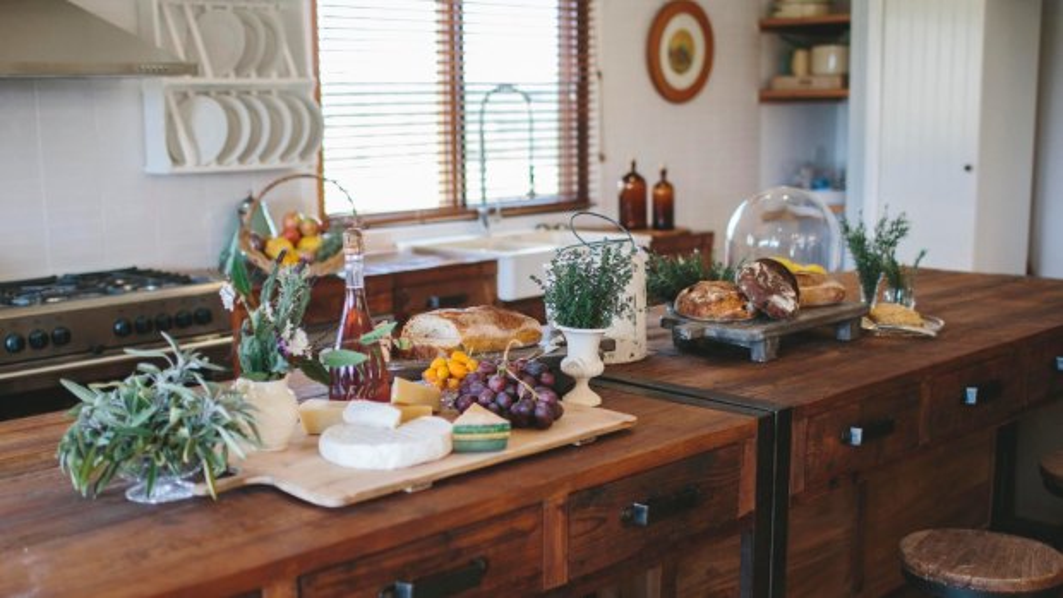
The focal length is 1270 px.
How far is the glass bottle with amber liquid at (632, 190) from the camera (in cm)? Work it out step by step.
Edge pixels: (633, 159), (633, 230)
Actual size ≈ 37.9 cm
Size in pixels = 230 − 159 = 71 px
Depth = focal length × actual size ÷ size in pixels = 1270 × 37.9 ÷ 71 = 677.9 cm
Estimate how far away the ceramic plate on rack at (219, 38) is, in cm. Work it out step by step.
Edge pixels: (211, 8), (231, 74)
Actual size ≈ 27.6 cm
Size in pixels = √((231 − 211)² + (74 − 8)²) = 69 px
Depth = focal length × actual size ÷ size in pixels = 1270 × 27.6 ÷ 69 = 508.0 cm
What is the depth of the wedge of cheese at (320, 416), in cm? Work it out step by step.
Edge pixels: (298, 405), (347, 405)
Actual size ≈ 8.9 cm
Size in pixels = 347 − 298 = 49 px
Depth = focal length × actual size ÷ size in pixels = 1270 × 8.9 ÷ 49 = 230.7 cm
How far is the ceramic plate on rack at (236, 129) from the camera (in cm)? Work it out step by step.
Edge pixels: (231, 94), (231, 165)
Actual size ≈ 28.6 cm
Size in pixels = 165 − 94 = 71 px
Depth = focal length × actual size ÷ size in pixels = 1270 × 28.6 ÷ 71 = 511.6 cm
